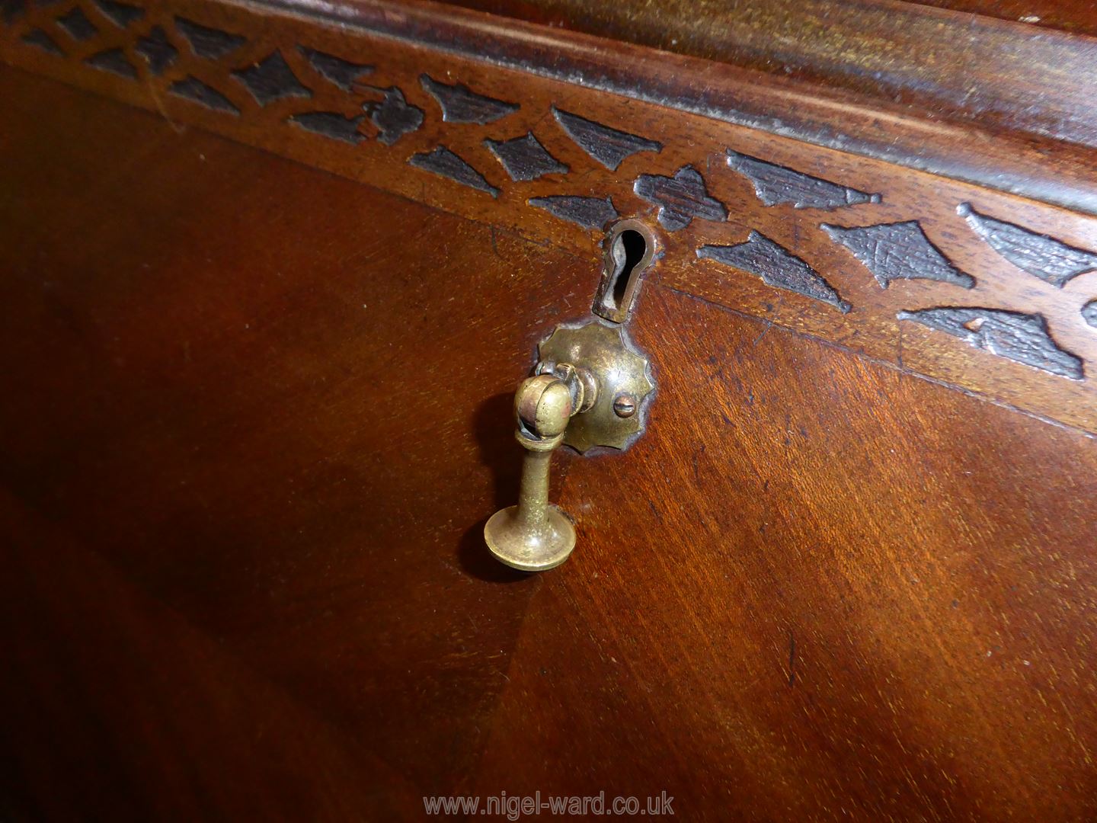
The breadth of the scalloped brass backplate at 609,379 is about 3 cm.
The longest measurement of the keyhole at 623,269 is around 2 cm.
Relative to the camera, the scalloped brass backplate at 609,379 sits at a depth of 21 cm.
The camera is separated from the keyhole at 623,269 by 21 cm.
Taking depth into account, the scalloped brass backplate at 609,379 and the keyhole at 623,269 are 2 cm apart.
